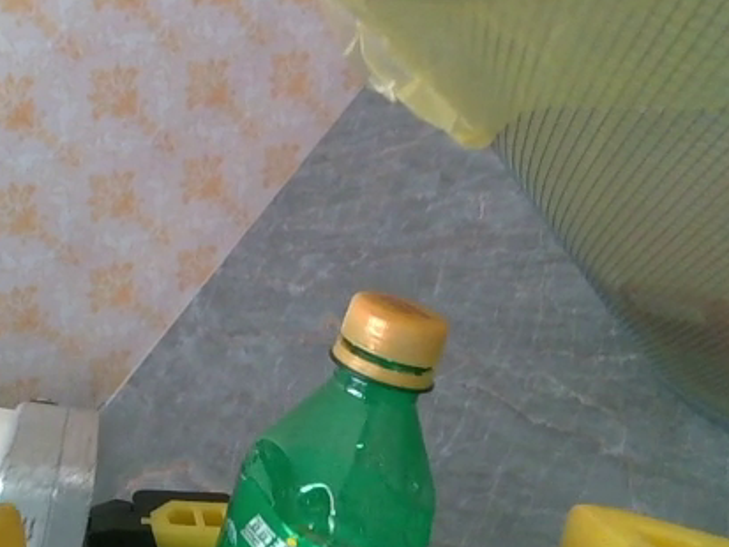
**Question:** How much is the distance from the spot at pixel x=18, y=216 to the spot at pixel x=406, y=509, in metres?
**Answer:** 0.514 metres

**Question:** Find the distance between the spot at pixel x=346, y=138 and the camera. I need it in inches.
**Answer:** 25.6 inches

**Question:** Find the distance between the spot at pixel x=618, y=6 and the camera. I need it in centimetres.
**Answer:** 13.4 centimetres

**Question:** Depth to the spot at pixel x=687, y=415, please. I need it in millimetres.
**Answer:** 353 millimetres

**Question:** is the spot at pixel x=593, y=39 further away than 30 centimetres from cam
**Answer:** no

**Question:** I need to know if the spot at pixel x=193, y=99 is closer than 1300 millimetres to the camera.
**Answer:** yes

